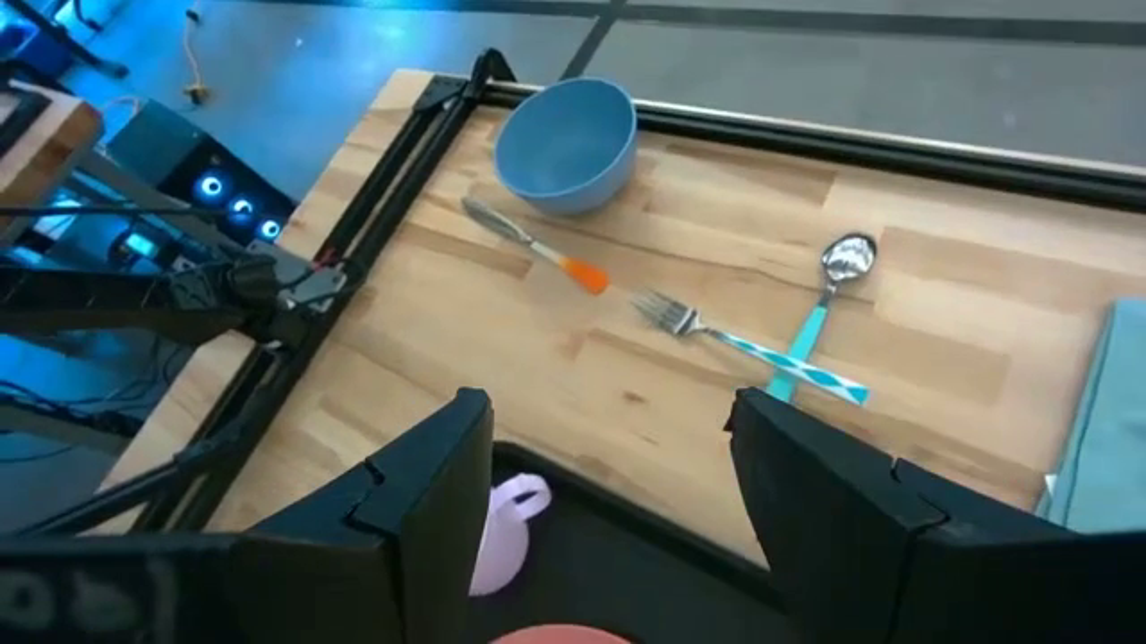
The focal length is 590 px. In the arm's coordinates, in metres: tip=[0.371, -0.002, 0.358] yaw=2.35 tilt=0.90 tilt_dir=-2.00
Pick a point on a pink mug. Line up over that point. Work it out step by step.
Pink mug: at (511, 521)
Where the gripper would land: (795, 562)
Error right in the picture ≈ -0.189 m
Error up in the picture ≈ 0.029 m
Picture right, in the arm's axes = (cos(yaw), sin(yaw)) = (cos(2.35), sin(2.35)) = (-0.703, 0.711)
Picture up, in the arm's axes = (-sin(yaw), cos(yaw)) = (-0.711, -0.703)
Move = error right × picture right + error up × picture up = -0.189 × (-0.703, 0.711) + 0.029 × (-0.711, -0.703) = (0.112, -0.155) m
New position = tip + move = (0.371, -0.002) + (0.112, -0.155) = (0.483, -0.157) m
Length of the move = √(0.112² + (-0.155)²) = 0.191 m
Lined up before moving (within 0.02 m)? 0.191 ≥ 0.02, so no
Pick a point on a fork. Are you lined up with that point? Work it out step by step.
Fork: at (717, 331)
Where the gripper would land: (795, 562)
Error right in the picture ≈ -0.034 m
Error up in the picture ≈ 0.184 m
Picture right, in the arm's axes = (cos(yaw), sin(yaw)) = (cos(2.35), sin(2.35)) = (-0.703, 0.711)
Picture up, in the arm's axes = (-sin(yaw), cos(yaw)) = (-0.711, -0.703)
Move = error right × picture right + error up × picture up = -0.034 × (-0.703, 0.711) + 0.184 × (-0.711, -0.703) = (-0.107, -0.154) m
New position = tip + move = (0.371, -0.002) + (-0.107, -0.154) = (0.264, -0.156) m
Length of the move = √((-0.107)² + (-0.154)²) = 0.188 m
Lined up (within 0.02 m)? 0.188 ≥ 0.02, so no
